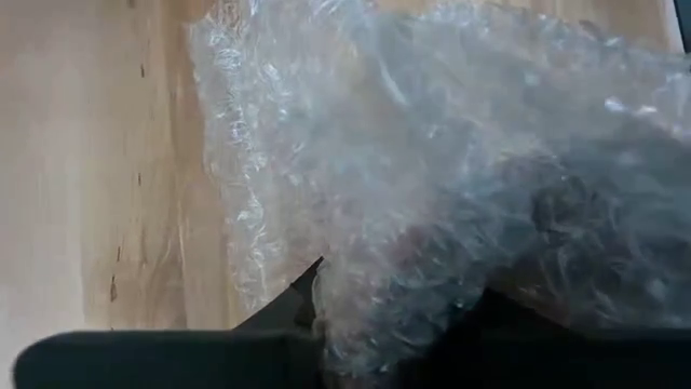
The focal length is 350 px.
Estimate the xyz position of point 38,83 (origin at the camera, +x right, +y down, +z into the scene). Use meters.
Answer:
(-0.121, -0.045, 0.135)

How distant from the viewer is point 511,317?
0.202 feet

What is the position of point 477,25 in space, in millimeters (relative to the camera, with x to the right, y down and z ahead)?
(50, -67, 134)

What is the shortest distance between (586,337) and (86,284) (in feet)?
0.516

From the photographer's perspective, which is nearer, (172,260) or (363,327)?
(363,327)

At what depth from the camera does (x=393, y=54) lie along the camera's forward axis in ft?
0.425

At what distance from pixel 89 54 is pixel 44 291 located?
3.64 inches

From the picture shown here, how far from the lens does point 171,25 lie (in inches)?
5.27

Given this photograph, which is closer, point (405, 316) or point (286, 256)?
point (405, 316)

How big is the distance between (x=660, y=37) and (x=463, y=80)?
0.076 m

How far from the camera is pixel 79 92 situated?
0.441 ft

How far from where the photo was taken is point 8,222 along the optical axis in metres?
0.133

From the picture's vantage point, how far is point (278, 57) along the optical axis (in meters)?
0.137

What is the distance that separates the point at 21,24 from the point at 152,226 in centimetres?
9.6

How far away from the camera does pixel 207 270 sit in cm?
13.3

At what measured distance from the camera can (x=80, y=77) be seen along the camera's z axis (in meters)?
0.134

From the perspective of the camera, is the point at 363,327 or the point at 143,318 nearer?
the point at 363,327
